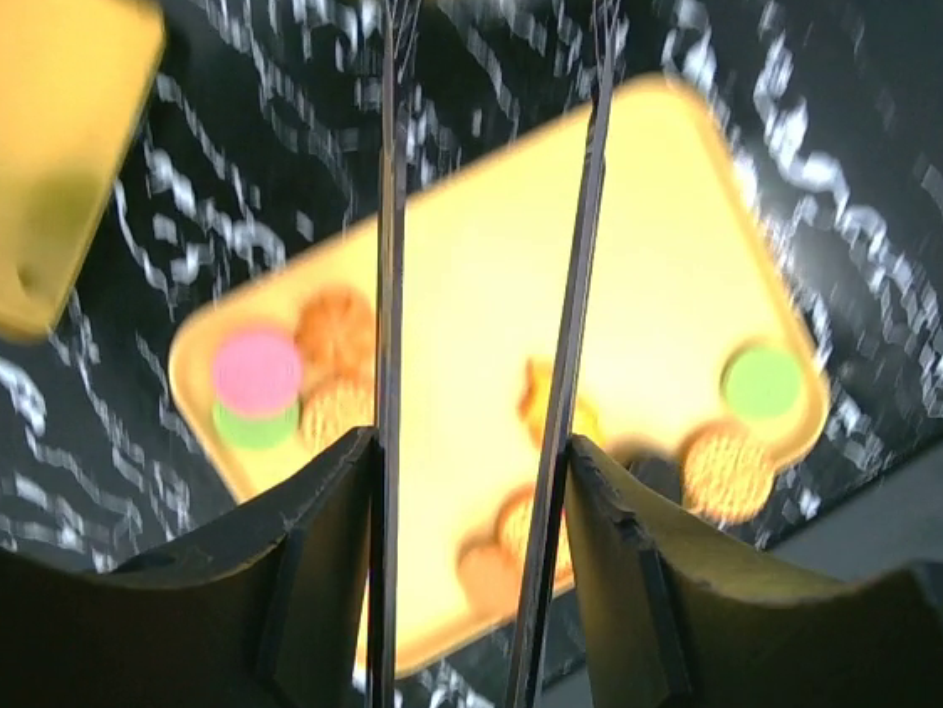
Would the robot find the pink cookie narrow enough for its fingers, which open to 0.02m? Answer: No.
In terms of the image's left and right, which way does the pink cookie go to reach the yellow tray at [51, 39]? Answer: left
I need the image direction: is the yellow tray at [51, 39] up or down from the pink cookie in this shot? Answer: up
